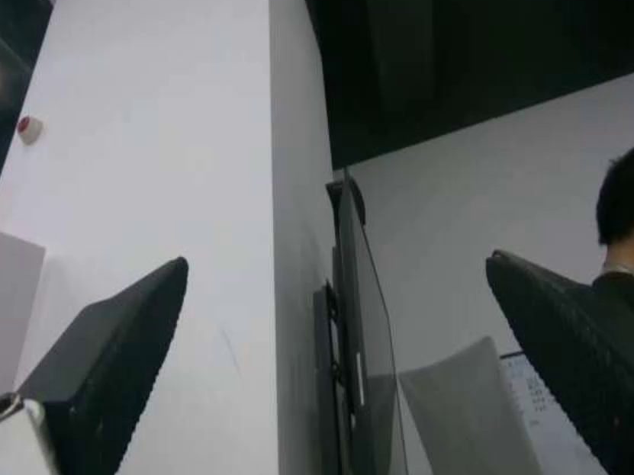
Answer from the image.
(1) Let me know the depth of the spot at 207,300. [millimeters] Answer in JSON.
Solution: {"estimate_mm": 947}
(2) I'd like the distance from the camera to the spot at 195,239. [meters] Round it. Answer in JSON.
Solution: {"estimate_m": 1.01}
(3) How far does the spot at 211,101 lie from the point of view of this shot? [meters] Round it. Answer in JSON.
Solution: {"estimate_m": 1.14}
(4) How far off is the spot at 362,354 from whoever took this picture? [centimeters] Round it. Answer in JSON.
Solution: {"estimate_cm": 74}
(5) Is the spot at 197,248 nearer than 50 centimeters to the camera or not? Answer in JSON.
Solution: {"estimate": false}
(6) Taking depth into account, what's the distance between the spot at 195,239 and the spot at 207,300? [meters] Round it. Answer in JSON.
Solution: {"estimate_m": 0.14}
